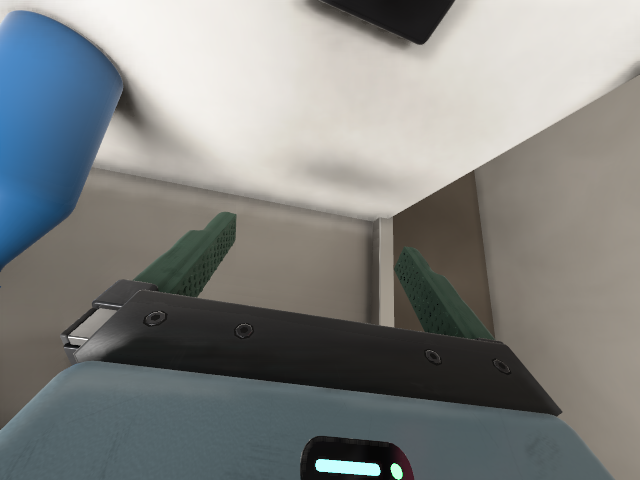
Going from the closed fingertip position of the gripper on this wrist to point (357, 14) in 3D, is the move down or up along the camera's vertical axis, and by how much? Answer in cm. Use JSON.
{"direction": "up", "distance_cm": 13.7}

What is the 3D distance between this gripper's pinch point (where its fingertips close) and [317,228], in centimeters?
33.2

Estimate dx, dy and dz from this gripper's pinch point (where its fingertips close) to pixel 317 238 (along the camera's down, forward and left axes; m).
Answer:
(-0.005, 0.325, 0.006)

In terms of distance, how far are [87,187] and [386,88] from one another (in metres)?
0.483

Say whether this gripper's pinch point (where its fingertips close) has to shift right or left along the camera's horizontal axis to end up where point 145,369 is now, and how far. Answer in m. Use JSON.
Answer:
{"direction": "left", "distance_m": 0.034}

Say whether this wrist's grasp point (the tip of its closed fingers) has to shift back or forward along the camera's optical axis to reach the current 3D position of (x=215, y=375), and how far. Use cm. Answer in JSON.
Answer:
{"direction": "back", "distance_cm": 10.6}

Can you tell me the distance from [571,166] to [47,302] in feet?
5.674

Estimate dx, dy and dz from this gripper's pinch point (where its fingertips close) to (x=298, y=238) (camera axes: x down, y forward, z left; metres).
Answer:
(-0.005, 0.313, 0.044)

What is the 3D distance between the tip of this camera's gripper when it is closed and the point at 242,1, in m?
0.175

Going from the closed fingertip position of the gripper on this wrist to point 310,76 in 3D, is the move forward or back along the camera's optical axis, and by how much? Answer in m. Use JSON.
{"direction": "forward", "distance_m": 0.051}

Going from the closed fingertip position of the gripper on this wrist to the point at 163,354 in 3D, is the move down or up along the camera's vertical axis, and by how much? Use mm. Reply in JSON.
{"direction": "down", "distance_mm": 22}

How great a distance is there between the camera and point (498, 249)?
1275mm

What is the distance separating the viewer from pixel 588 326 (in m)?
0.897

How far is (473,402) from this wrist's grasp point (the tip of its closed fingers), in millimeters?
112

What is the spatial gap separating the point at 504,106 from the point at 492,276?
4.503 ft

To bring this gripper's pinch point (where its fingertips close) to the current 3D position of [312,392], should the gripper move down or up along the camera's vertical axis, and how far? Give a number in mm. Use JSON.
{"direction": "down", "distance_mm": 29}

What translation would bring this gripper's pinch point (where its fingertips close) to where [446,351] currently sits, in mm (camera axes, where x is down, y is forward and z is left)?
(29, -89, -35)

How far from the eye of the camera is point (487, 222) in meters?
1.360

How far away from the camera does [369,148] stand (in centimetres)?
29.0

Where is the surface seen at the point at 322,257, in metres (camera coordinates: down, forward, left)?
(0.036, 0.471, -0.005)
